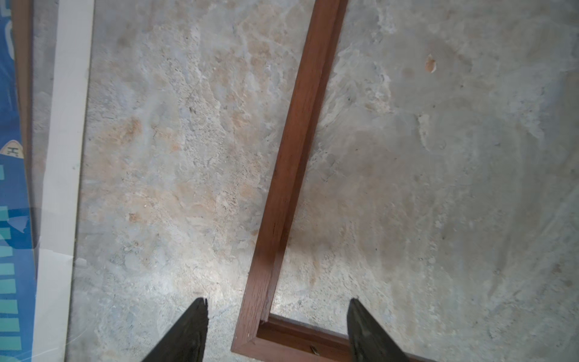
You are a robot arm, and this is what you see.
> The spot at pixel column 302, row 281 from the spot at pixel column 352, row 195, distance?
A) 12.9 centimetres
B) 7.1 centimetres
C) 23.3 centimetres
B
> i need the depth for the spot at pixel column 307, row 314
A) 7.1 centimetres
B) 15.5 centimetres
B
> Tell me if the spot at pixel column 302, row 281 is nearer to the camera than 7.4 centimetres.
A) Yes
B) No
B
